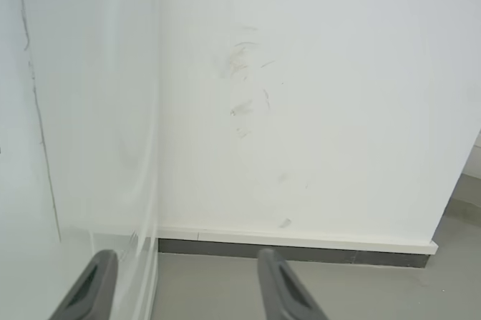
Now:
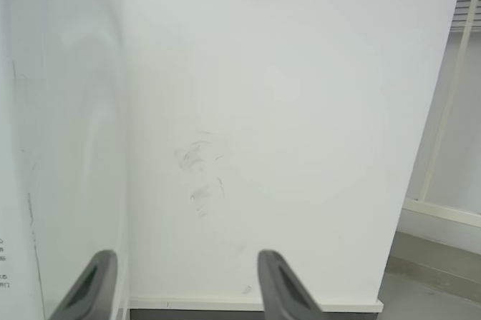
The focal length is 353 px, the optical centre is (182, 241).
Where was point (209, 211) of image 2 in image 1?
[250, 130]
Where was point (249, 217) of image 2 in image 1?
[296, 139]
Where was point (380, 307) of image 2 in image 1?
[434, 249]
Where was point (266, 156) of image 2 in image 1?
[324, 62]
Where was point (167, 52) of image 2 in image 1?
out of view
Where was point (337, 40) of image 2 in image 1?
out of view
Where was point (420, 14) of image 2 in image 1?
out of view
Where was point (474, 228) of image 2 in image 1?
out of view
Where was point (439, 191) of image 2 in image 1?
out of view
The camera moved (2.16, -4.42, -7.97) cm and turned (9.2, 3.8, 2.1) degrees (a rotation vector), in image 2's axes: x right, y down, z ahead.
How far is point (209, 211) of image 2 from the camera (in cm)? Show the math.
Match in image 1: (250, 130)
Lens distortion: small
Corrected for the turn = (250, 130) rotated by (-9.2, -3.8, -2.1) degrees = (221, 189)
Disparity in y = 189 − 211 = -22 px
Pixels from centre = 189 − 241 = -52 px
Depth = (focal length × move down − pixels from centre × move ahead) / disparity = (353 × (-4.42) − (-52) × (-7.97)) / (-22) = (-1560.26 − 414.44) / (-22) = -1974.7 / (-22) = 89.8 cm
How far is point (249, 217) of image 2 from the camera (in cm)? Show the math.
Match in image 1: (296, 139)
Lens distortion: small
Corrected for the turn = (296, 139) rotated by (-9.2, -3.8, -2.1) degrees = (265, 196)
Disparity in y = 196 − 217 = -21 px
Pixels from centre = 196 − 241 = -45 px
Depth = (focal length × move down − pixels from centre × move ahead) / disparity = (353 × (-4.42) − (-45) × (-7.97)) / (-21) = (-1560.26 − 358.65) / (-21) = -1918.91 / (-21) = 91.4 cm
